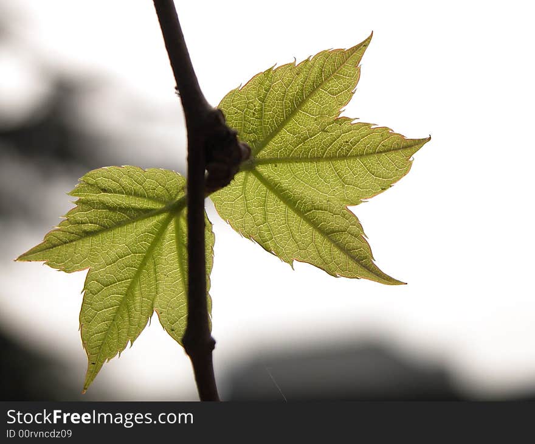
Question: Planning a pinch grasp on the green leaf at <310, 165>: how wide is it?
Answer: 5.1 cm

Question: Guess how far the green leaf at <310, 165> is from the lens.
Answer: 19.6 cm

